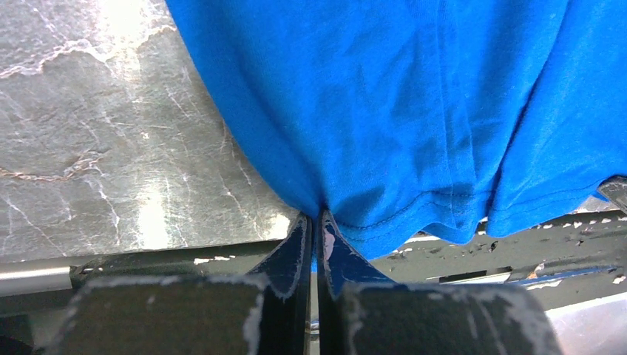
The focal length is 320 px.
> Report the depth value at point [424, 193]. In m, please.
About 0.158 meters.
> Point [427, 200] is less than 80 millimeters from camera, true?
No.
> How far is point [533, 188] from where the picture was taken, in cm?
About 18.2 centimeters.
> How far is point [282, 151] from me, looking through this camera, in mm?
About 124 millimeters.
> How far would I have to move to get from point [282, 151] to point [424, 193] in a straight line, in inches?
About 3.0 inches.
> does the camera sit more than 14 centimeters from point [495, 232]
Yes.
